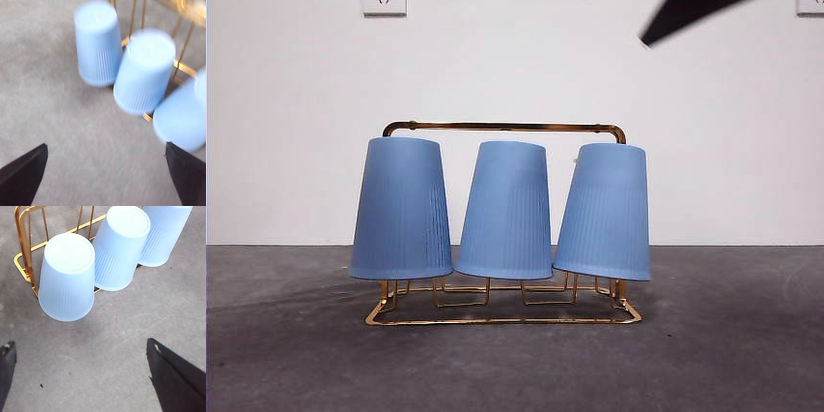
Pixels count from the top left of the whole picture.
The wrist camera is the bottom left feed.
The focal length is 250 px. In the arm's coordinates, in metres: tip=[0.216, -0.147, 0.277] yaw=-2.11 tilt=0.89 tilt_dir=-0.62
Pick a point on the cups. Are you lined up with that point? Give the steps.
Cups: pixel (66, 283)
Spot straight below the gripper: (67, 401)
Error right in the picture ≈ -0.009 m
Error up in the picture ≈ 0.095 m
Picture right, in the arm's axes = (cos(yaw), sin(yaw)) = (cos(-2.11), sin(-2.11)) = (-0.513, -0.858)
Picture up, in the arm's axes = (-sin(yaw), cos(yaw)) = (0.858, -0.513)
Move = error right × picture right + error up × picture up = -0.009 × (-0.513, -0.858) + 0.095 × (0.858, -0.513) = (0.086, -0.041) m
Target = tip + move = (0.216, -0.147) + (0.086, -0.041) = (0.302, -0.188) m
Distance to move = √(0.086² + (-0.041)²) = 0.095 m
Lined up (within 0.02 m)? 0.095 ≥ 0.02, so no
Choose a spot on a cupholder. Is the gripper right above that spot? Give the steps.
Cupholder: pixel (26, 239)
Spot straight below the gripper: (67, 401)
Error right in the picture ≈ -0.059 m
Error up in the picture ≈ 0.170 m
Picture right, in the arm's axes = (cos(yaw), sin(yaw)) = (cos(-2.11), sin(-2.11)) = (-0.513, -0.858)
Picture up, in the arm's axes = (-sin(yaw), cos(yaw)) = (0.858, -0.513)
Move = error right × picture right + error up × picture up = -0.059 × (-0.513, -0.858) + 0.170 × (0.858, -0.513) = (0.176, -0.037) m
Target = tip + move = (0.216, -0.147) + (0.176, -0.037) = (0.392, -0.184) m
Distance to move = √(0.176² + (-0.037)²) = 0.180 m
Lined up (within 0.02 m)? 0.180 ≥ 0.02, so no
